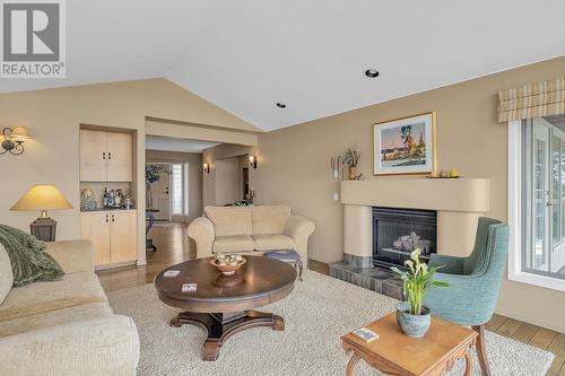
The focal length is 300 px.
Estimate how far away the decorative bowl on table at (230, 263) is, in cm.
256.4
